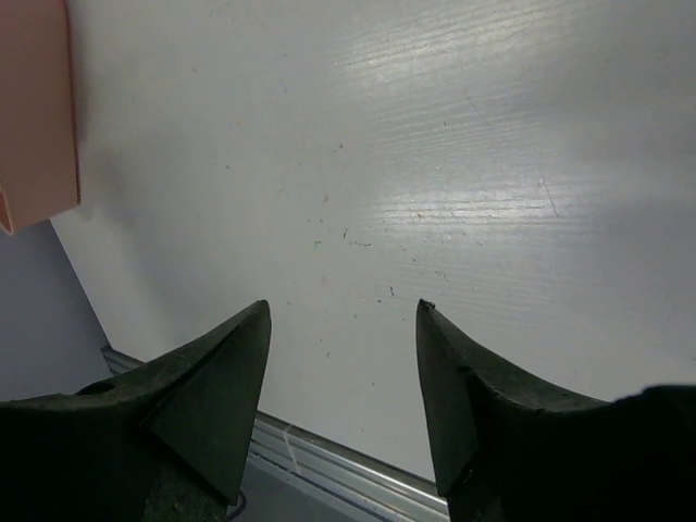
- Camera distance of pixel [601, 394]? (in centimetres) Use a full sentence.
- Pixel [601, 394] appears at a camera distance of 23.5 centimetres.
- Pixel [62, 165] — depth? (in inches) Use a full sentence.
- The distance from the camera to pixel [62, 165] is 19.8 inches.
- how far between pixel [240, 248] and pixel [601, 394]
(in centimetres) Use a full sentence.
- distance from pixel [240, 248] to pixel [601, 394] is roughly 29.7 centimetres
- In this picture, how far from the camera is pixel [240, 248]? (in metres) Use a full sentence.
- Measured from the camera, pixel [240, 248] is 0.387 metres away.
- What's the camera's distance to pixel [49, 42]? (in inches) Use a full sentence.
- Measured from the camera, pixel [49, 42] is 15.6 inches away.
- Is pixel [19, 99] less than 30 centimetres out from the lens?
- No.
